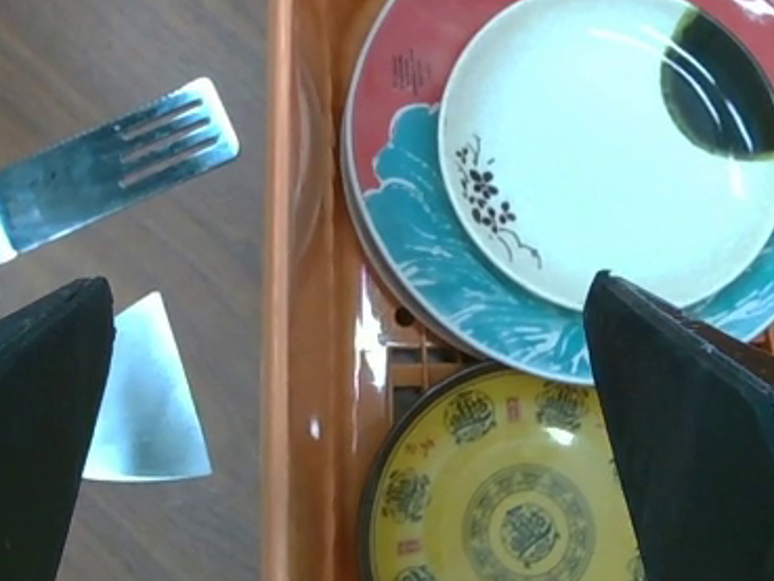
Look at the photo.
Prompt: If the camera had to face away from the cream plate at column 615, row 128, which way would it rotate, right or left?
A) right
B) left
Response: B)

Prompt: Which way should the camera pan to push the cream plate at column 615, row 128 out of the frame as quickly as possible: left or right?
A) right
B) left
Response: B)

